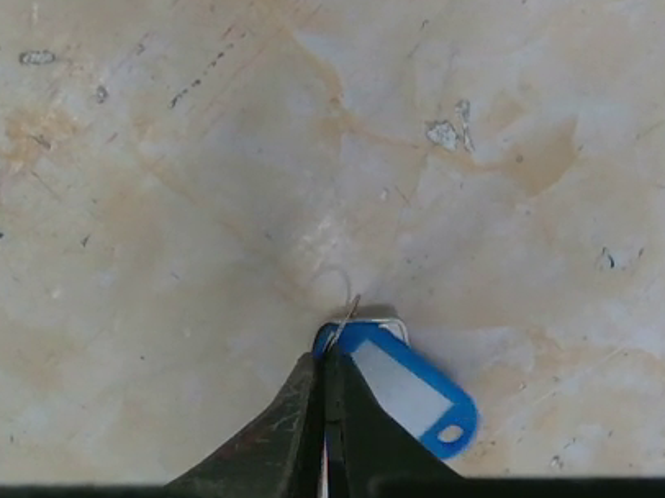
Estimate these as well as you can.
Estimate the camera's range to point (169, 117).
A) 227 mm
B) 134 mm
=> B) 134 mm
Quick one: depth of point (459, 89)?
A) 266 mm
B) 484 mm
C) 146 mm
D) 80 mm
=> C) 146 mm
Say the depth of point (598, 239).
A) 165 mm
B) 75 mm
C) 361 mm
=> A) 165 mm
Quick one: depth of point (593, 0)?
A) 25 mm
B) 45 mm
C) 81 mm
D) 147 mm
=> D) 147 mm
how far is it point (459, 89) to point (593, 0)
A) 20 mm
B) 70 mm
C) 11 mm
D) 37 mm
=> D) 37 mm
